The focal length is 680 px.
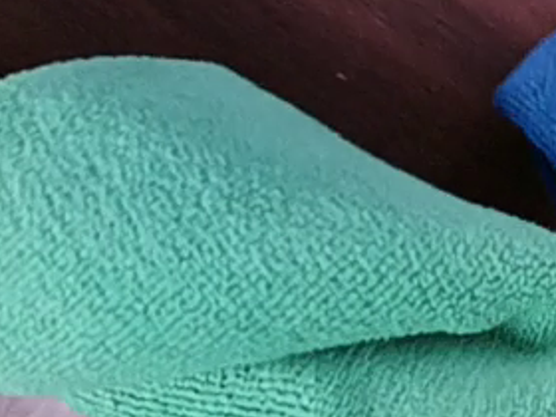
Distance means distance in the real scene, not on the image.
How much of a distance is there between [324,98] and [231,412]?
8.4 centimetres

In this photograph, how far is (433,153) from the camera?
0.16 metres

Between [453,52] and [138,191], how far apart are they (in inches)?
3.73

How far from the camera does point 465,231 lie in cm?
9.0

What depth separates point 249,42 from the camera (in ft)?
0.53

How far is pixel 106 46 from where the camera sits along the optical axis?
16.7 cm

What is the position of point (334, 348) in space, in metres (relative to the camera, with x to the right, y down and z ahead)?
(0.008, 0.020, 0.095)

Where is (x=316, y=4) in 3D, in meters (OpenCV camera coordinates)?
(0.009, -0.049, 0.158)

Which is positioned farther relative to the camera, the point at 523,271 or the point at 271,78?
the point at 271,78

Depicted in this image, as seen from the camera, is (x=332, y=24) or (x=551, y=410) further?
(x=332, y=24)

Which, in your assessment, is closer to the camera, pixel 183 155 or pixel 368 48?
pixel 183 155

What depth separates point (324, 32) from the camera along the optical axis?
158 millimetres

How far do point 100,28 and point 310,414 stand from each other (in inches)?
4.65

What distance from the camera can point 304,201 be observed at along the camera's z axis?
0.09 meters

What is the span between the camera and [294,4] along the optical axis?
0.16m

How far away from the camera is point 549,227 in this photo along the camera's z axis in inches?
6.10

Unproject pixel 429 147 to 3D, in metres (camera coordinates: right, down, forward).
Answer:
(0.036, -0.014, 0.157)

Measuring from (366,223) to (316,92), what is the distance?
0.08 metres

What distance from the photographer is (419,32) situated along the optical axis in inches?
6.10

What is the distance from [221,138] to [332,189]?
0.02 m
